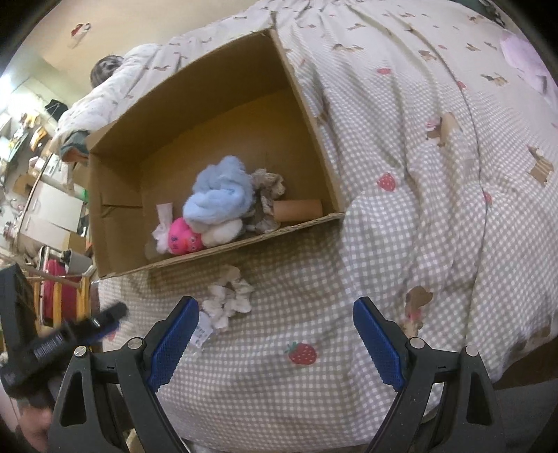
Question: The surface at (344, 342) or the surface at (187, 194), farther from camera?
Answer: The surface at (187, 194), by depth.

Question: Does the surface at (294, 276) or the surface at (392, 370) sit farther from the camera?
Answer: I think the surface at (294, 276).

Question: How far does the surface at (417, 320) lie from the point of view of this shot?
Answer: 137 mm from the camera.

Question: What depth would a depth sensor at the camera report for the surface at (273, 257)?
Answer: I'd estimate 201 mm.

